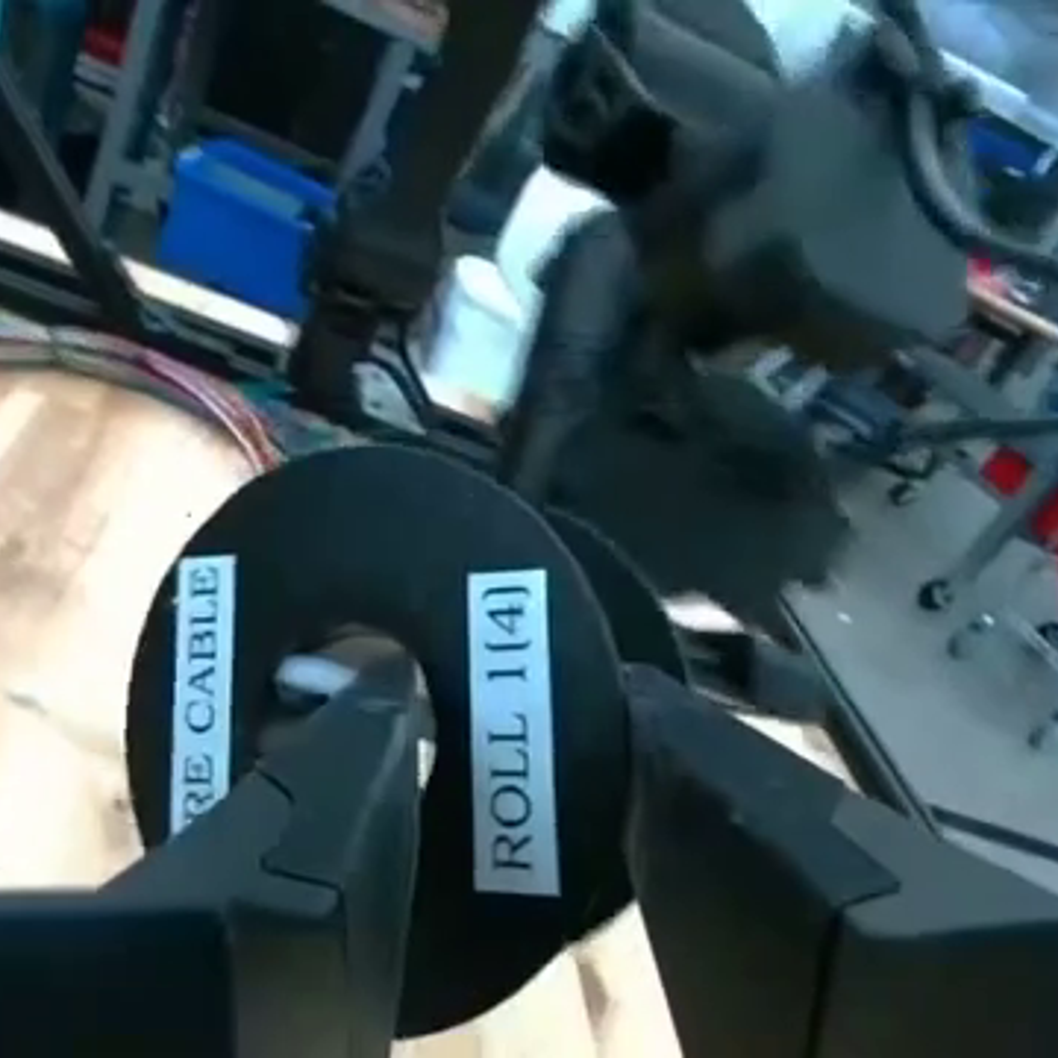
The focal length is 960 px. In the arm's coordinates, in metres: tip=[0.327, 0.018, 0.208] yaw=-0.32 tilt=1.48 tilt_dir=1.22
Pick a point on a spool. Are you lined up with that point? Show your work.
Spool: at (427, 553)
Going straight down, the gripper lands at: (524, 696)
Gap right in the image ~ -0.016 m
Gap up in the image ~ 0.005 m
Image right, in the arm's axes = (cos(yaw), sin(yaw)) = (cos(-0.32), sin(-0.32)) = (0.949, -0.315)
Image up, in the arm's axes = (-sin(yaw), cos(yaw)) = (0.315, 0.949)
Move = gap right * image right + gap up * image up = -0.016 * (0.949, -0.315) + 0.005 * (0.315, 0.949) = (-0.014, 0.010) m
Goal = tip + move = (0.327, 0.018) + (-0.014, 0.010) = (0.313, 0.028) m
Distance to move = sqrt((-0.014)**2 + 0.010**2) = 0.017 m
Lined up (within 0.02 m)? 0.017 < 0.02, so yes
